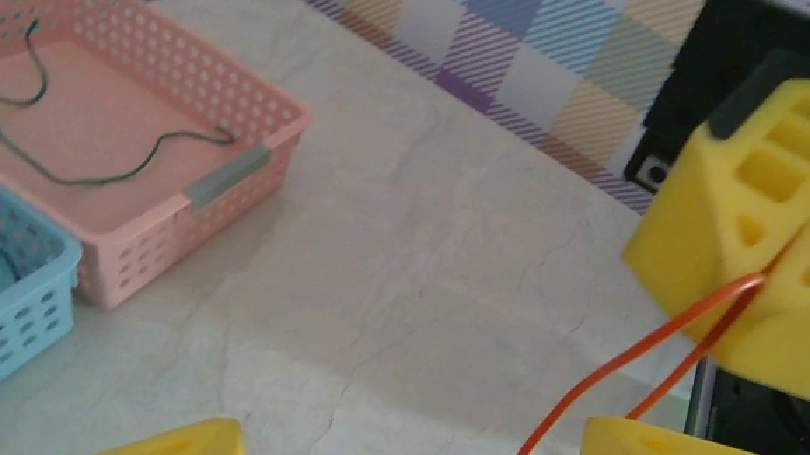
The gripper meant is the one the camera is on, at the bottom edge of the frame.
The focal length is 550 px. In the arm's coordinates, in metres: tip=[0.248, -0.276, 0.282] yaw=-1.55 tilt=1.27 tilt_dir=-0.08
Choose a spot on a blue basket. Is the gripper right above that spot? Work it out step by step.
Blue basket: pixel (21, 258)
Going straight down, the gripper lands: below the picture
Offset right in the picture ≈ -0.182 m
Offset up in the picture ≈ 0.193 m
Picture right, in the arm's axes = (cos(yaw), sin(yaw)) = (cos(-1.55), sin(-1.55)) = (0.021, -1.000)
Picture up, in the arm's axes = (-sin(yaw), cos(yaw)) = (1.000, 0.021)
Move = offset right * picture right + offset up * picture up = -0.182 * (0.021, -1.000) + 0.193 * (1.000, 0.021) = (0.189, 0.186) m
New position = tip + move = (0.248, -0.276) + (0.189, 0.186) = (0.437, -0.090) m
Length of the move = sqrt(0.189^2 + 0.186^2) = 0.265 m
Lined up (within 0.02 m)? 0.265 >= 0.02, so no
